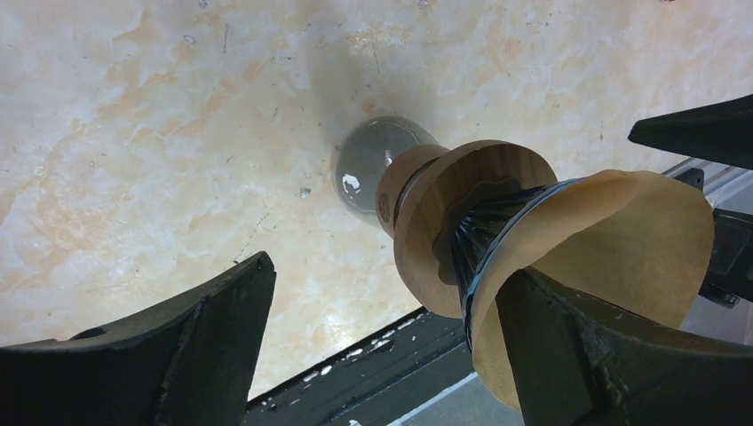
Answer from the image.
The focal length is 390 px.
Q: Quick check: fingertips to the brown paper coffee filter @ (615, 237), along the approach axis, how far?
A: Approximately 1.3 cm
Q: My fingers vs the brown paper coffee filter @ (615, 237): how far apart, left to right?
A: Right by 9.7 cm
